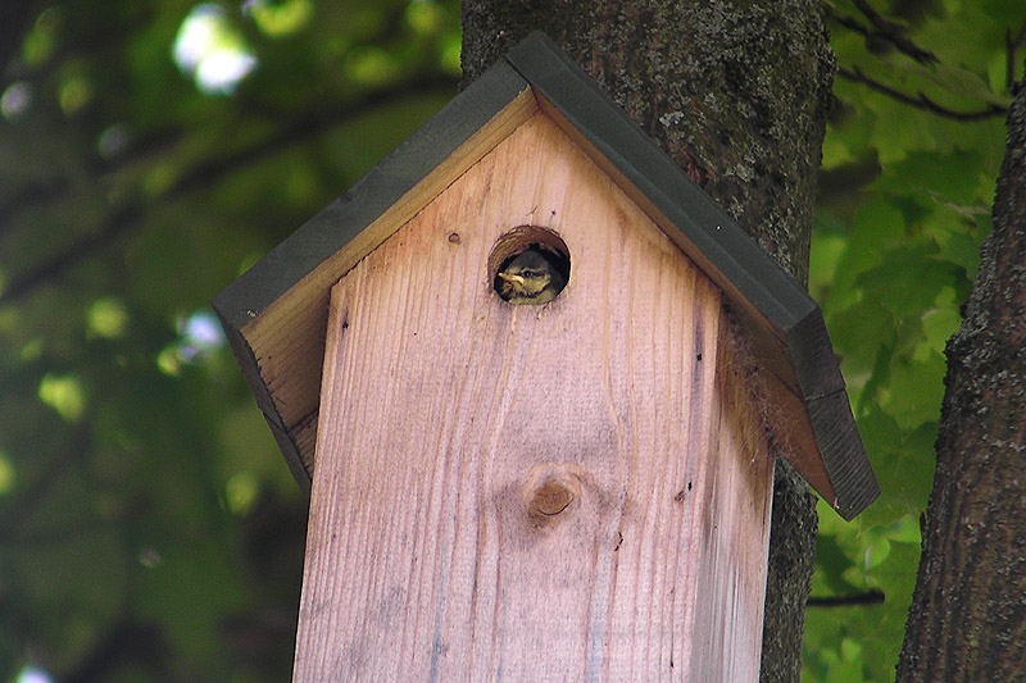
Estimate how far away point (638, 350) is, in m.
4.211
